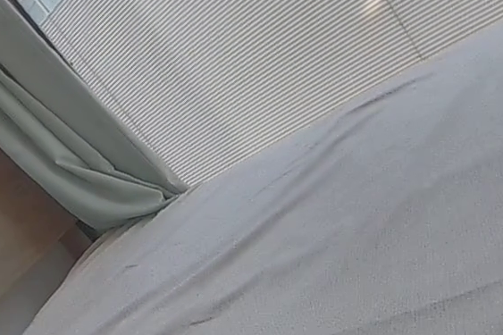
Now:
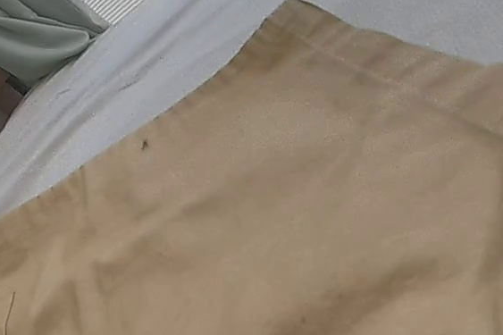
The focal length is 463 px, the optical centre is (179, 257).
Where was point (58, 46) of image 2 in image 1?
[131, 203]
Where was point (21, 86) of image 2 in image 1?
[90, 232]
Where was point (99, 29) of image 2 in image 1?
[174, 191]
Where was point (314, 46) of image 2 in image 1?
out of view
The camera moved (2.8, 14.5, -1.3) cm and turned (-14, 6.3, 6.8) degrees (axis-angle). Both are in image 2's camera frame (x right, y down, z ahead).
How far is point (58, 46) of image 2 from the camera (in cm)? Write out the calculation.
In image 1: (131, 203)
Lens distortion: too large to triangulate
Depth ≈ 111.4 cm
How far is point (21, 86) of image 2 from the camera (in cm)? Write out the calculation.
In image 1: (90, 232)
Lens distortion: too large to triangulate
Depth ≈ 129.2 cm
